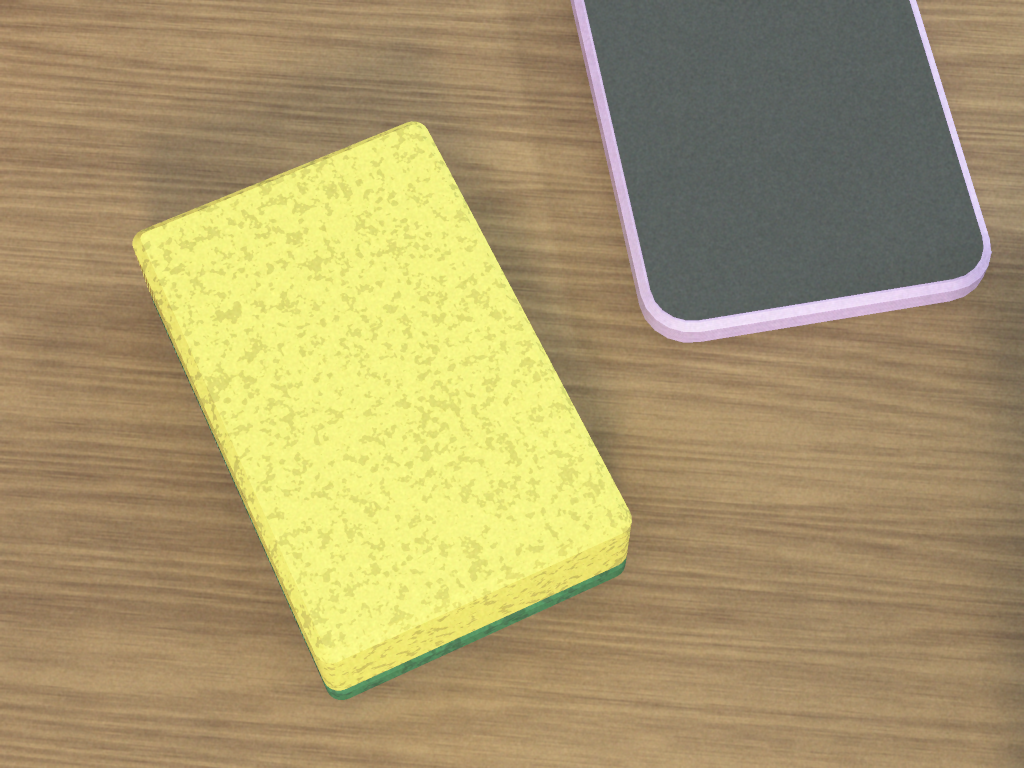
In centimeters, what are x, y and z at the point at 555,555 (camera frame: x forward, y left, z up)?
(38.4, -0.8, -3.2)

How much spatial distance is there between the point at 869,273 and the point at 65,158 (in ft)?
0.583

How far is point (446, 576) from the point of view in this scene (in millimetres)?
382

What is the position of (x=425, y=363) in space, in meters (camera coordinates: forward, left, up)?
(0.400, 0.017, 0.004)

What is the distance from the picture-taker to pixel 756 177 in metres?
0.440

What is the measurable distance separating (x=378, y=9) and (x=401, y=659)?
0.518ft

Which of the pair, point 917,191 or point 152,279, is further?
point 917,191

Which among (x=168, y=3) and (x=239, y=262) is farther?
(x=168, y=3)

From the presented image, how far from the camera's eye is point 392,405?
396mm

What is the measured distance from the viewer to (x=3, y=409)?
0.427 meters

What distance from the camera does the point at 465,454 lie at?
39.2cm

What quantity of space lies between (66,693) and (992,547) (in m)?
0.188

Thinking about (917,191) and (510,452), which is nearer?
(510,452)

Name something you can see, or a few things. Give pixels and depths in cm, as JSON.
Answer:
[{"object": "sponge", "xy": [383, 408], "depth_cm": 39.6}]

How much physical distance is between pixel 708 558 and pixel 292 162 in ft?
0.420

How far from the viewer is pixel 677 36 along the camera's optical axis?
45.5cm

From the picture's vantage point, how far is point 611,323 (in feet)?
1.427

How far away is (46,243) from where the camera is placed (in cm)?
44.3
